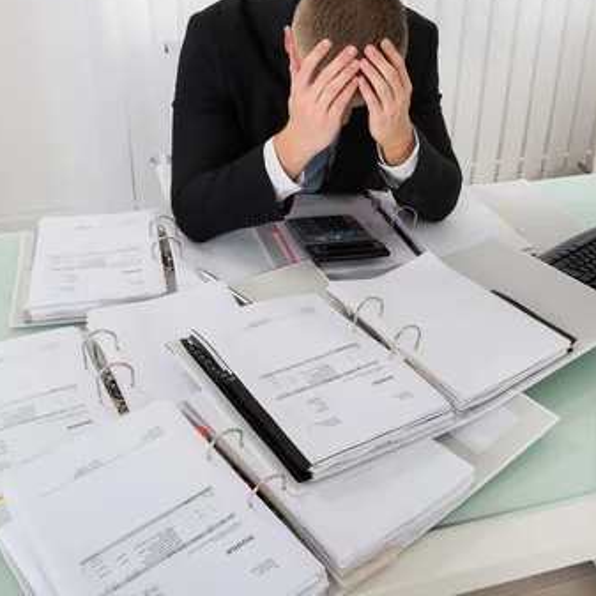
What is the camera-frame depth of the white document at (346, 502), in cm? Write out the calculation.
Opposite edges: (192, 394), (356, 572)
Physical size across the line of sight ~ 25.3 cm
Apparent size = sqrt((356 - 192)**2 + (572 - 394)**2) = 242 px
Focal length ~ 820 px
Depth = focal length * physical size / apparent size = 820 * 25.3 / 242 = 85.7 cm
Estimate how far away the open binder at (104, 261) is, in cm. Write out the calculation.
Opposite edges: (12, 301), (198, 278)
Physical size across the line of sight ~ 30.1 cm
Apparent size = sqrt((198 - 12)**2 + (301 - 278)**2) = 187 px
Depth = focal length * physical size / apparent size = 820 * 30.1 / 187 = 132.0 cm
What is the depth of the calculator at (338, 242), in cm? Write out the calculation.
Opposite edges: (286, 221), (389, 255)
Physical size across the line of sight ~ 17.9 cm
Apparent size = sqrt((389 - 286)**2 + (255 - 221)**2) = 108 px
Depth = focal length * physical size / apparent size = 820 * 17.9 / 108 = 135.9 cm
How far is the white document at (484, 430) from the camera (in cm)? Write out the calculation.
Opposite edges: (460, 444), (518, 415)
Physical size across the line of sight ~ 8.0 cm
Apparent size = sqrt((518 - 460)**2 + (444 - 415)**2) = 65 px
Depth = focal length * physical size / apparent size = 820 * 8.0 / 65 = 100.9 cm
